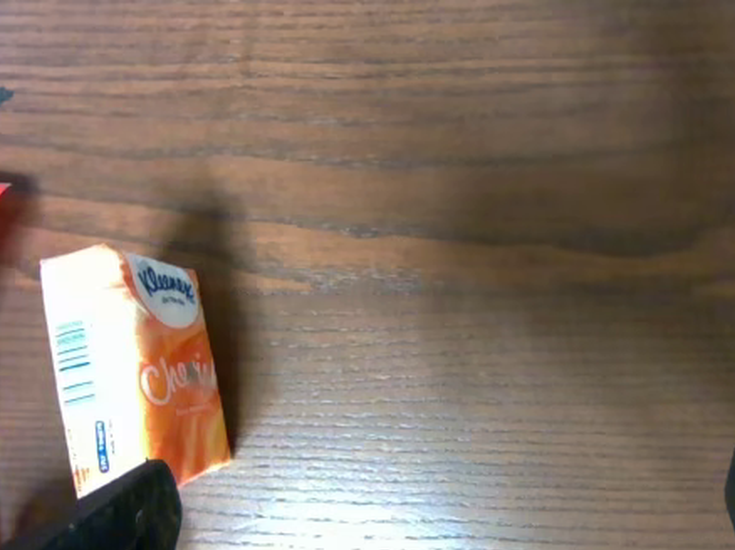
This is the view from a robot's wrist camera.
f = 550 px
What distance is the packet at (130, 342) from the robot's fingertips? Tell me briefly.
Around 109 mm to the packet at (130, 342).
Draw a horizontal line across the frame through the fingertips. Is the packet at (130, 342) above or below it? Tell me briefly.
In the frame, the packet at (130, 342) is above the fingertips.
